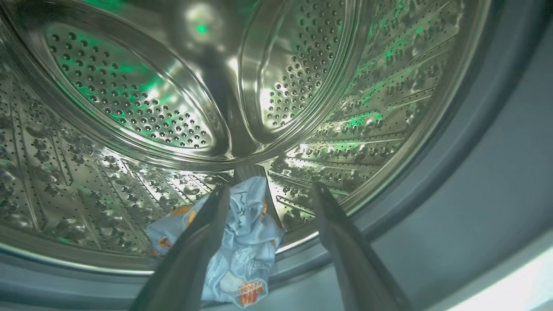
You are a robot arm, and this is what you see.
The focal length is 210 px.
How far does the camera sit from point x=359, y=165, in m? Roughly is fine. 0.31 m or so.
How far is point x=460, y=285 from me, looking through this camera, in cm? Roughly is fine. Close to 10 cm.
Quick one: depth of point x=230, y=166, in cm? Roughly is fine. It's about 44 cm away.
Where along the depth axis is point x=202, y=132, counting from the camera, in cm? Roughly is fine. Close to 41 cm.
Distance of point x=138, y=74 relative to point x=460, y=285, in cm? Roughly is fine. Roughly 44 cm in a straight line.
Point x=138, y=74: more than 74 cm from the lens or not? No
